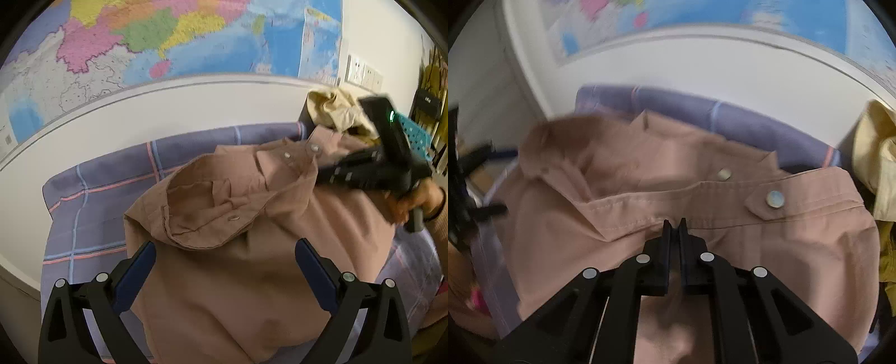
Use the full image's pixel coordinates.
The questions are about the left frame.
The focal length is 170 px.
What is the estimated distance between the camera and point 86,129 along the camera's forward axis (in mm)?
220

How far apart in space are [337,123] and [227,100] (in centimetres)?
22.6

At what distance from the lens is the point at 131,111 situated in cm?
23.7

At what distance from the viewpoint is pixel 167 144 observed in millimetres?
284

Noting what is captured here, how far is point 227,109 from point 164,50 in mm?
158

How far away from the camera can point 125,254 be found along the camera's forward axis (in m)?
0.17

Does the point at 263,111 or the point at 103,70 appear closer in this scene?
the point at 103,70

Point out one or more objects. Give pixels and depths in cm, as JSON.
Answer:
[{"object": "checked sheet", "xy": [92, 212], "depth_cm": 20.7}]

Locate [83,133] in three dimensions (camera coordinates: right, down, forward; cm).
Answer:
(-25.8, -10.4, 22.0)

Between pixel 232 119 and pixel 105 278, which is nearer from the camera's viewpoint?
pixel 105 278

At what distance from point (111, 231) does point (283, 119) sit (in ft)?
1.24

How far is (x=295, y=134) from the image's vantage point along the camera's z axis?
1.144 ft

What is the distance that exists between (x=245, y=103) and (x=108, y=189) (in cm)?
29.4

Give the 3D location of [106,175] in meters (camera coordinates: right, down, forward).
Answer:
(-0.216, -0.026, 0.261)

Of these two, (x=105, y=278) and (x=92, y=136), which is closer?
(x=105, y=278)

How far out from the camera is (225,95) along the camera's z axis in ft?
0.89

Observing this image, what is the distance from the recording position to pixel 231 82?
0.26 m

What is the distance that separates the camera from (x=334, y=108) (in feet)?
0.94
